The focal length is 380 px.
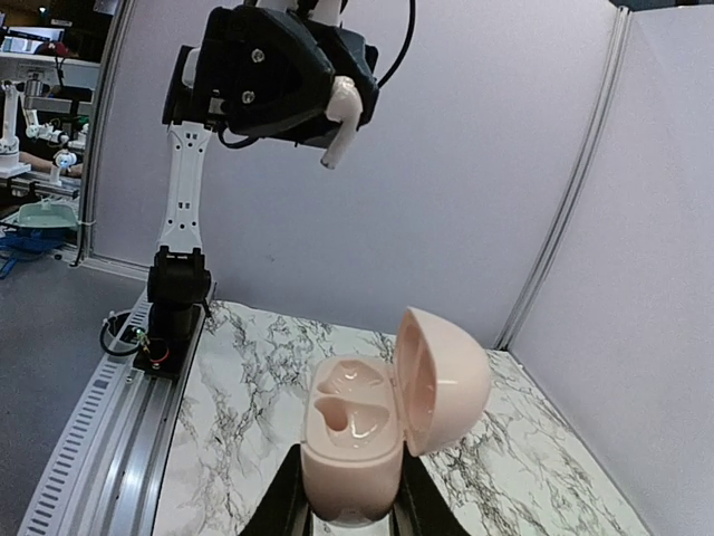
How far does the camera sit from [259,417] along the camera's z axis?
0.471 m

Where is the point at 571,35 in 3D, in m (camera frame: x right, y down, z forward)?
(0.526, -0.538, 0.681)

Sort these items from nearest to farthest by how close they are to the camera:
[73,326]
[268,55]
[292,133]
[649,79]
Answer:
[268,55] < [292,133] < [73,326] < [649,79]

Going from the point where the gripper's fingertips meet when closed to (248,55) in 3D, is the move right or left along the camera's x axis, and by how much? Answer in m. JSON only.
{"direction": "left", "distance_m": 0.049}

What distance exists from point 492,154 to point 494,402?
0.510 m

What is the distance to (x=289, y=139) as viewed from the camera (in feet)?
0.626

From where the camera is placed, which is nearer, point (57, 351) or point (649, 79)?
point (57, 351)

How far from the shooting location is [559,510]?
16.64 inches

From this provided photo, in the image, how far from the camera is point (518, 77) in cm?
70.7

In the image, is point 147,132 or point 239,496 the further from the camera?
point 147,132

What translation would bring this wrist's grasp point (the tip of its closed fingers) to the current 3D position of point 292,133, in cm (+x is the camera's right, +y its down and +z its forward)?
(-2.8, -11.8, 9.1)

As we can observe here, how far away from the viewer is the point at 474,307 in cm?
91.1

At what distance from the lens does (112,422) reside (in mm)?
368

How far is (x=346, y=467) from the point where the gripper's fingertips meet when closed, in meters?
0.036

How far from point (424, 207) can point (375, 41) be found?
349 millimetres

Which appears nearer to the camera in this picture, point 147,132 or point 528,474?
point 528,474

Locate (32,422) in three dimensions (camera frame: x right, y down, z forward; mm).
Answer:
(-359, 179, 311)

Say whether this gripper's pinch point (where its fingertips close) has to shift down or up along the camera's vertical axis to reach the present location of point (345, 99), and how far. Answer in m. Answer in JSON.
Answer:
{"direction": "up", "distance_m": 0.111}

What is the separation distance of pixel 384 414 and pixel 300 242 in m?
0.704

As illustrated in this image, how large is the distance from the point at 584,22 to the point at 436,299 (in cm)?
78.0

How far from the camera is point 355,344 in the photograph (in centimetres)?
72.6

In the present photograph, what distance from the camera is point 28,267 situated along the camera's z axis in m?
0.560

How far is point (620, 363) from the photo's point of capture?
0.598 m

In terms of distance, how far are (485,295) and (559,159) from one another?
15.02 inches

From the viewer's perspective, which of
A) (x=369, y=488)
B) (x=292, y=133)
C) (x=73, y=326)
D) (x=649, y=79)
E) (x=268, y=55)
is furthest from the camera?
(x=649, y=79)

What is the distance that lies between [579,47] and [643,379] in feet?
2.434

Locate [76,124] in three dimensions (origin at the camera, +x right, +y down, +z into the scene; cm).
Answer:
(-84.1, -43.7, 93.5)
